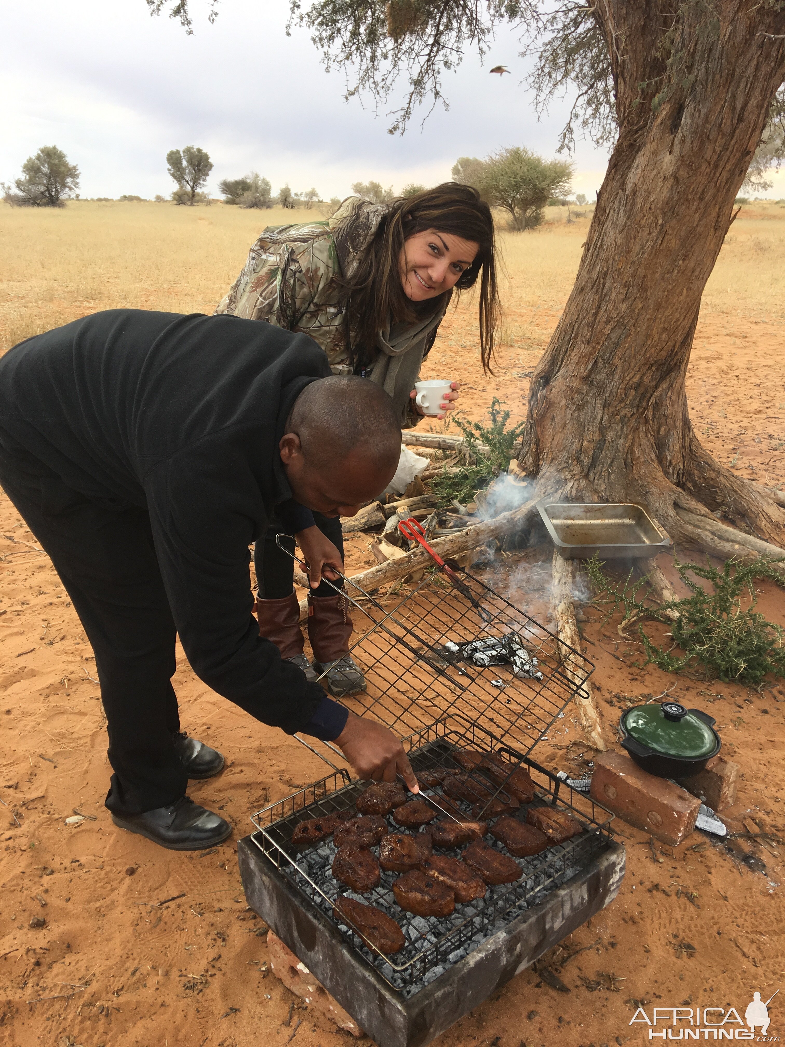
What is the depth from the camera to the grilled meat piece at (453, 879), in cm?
200.6
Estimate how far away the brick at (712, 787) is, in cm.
274.6
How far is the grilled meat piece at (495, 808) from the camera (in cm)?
230.3
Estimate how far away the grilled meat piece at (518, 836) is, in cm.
216.2
